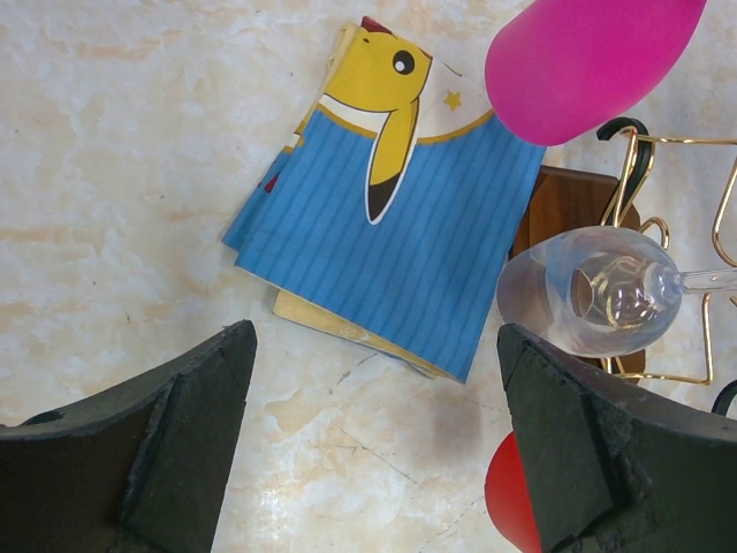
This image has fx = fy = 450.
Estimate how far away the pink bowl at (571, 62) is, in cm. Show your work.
Real size ≈ 9.7 cm
Edge pixels: (486, 72), (667, 72)
Size in pixels = 667 - 486 = 181 px
Depth = focal length * real size / size in pixels = 450 * 9.7 / 181 = 24.1 cm
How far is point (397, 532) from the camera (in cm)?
34.5
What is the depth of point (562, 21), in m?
0.22
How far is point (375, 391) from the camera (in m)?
0.35
